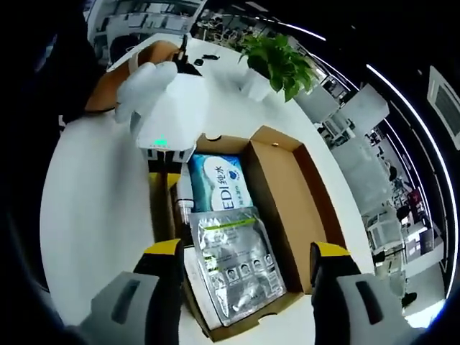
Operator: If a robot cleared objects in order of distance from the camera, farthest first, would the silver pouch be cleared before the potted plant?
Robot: No.
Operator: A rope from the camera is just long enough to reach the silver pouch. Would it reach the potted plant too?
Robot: No.
